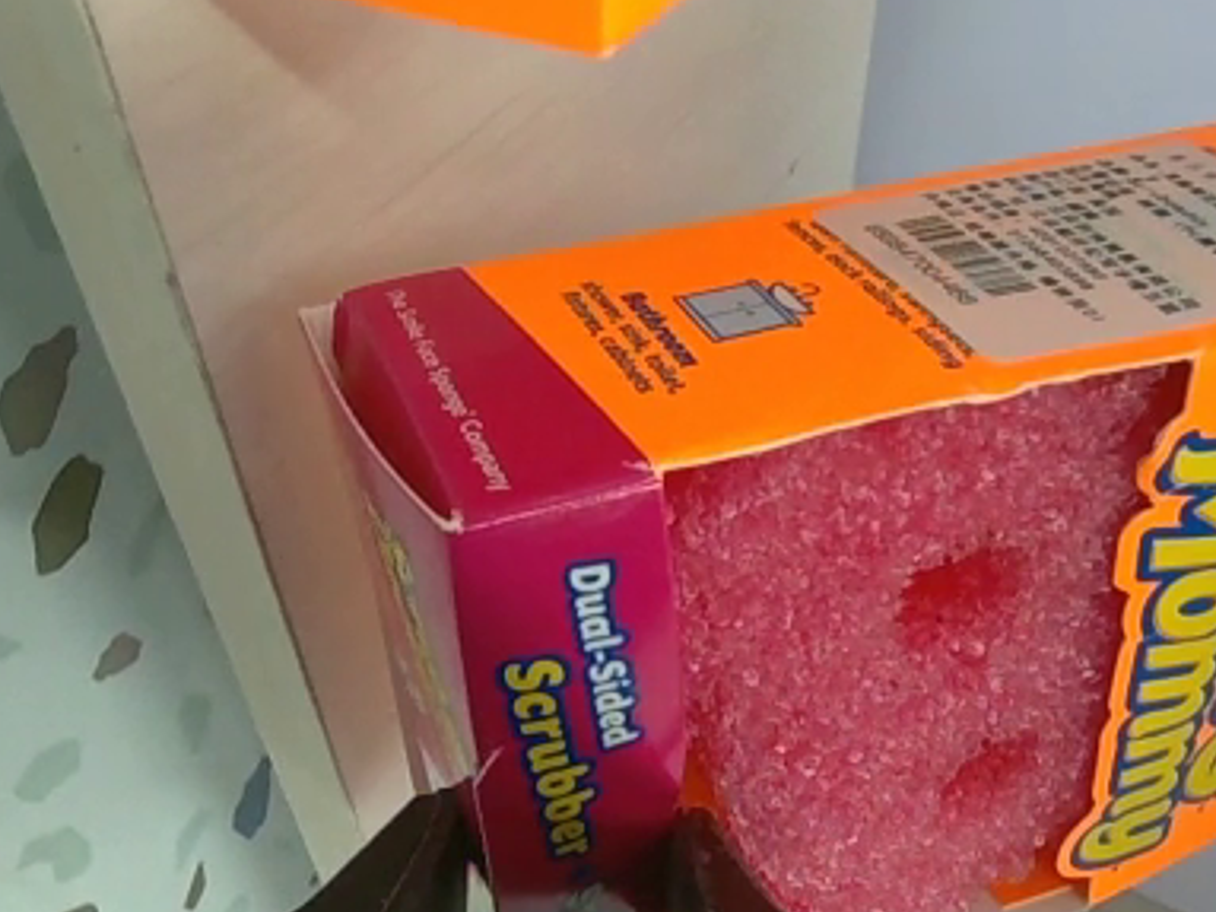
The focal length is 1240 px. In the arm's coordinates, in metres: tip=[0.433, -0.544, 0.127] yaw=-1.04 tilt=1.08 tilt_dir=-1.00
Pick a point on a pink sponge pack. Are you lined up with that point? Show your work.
Pink sponge pack: at (960, 579)
Where the gripper would land if lowered vertically: (227, 671)
Gap right in the image ≈ 0.025 m
Gap up in the image ≈ 0.036 m
Image right, in the arm's axes = (cos(yaw), sin(yaw)) = (cos(-1.04), sin(-1.04)) = (0.506, -0.862)
Image up, in the arm's axes = (-sin(yaw), cos(yaw)) = (0.862, 0.506)
Move = gap right × image right + gap up × image up = 0.025 × (0.506, -0.862) + 0.036 × (0.862, 0.506) = (0.044, -0.003) m
Target = tip + move = (0.433, -0.544) + (0.044, -0.003) = (0.477, -0.547) m
Length of the move = √(0.044² + (-0.003)²) = 0.044 m
Lined up (within 0.02 m)? 0.044 ≥ 0.02, so no
